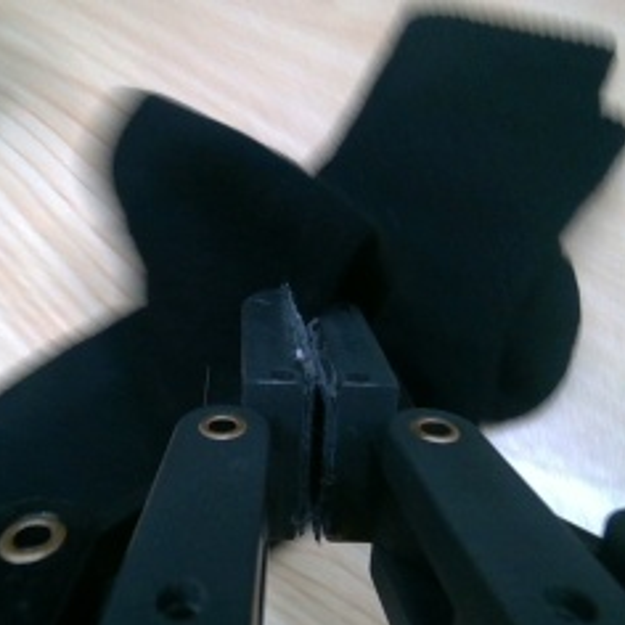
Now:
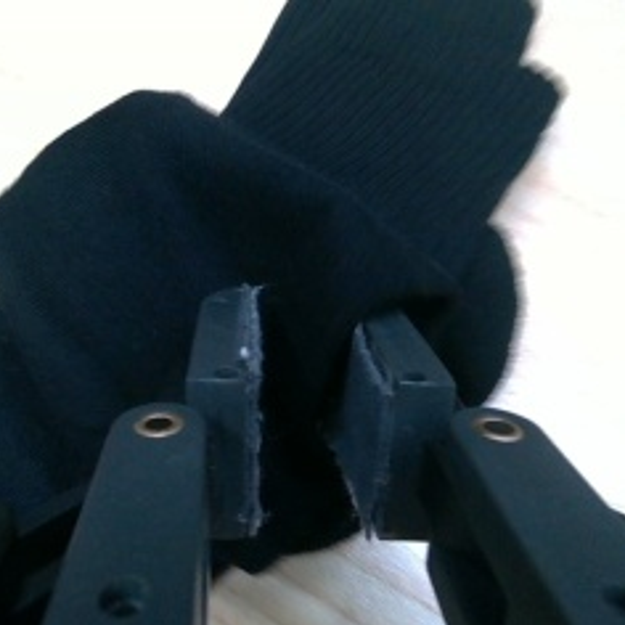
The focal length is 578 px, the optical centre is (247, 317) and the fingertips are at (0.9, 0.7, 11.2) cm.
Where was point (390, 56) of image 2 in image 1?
[471, 99]
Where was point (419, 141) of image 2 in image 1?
[493, 173]
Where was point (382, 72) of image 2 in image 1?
[463, 113]
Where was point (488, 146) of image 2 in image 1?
[556, 177]
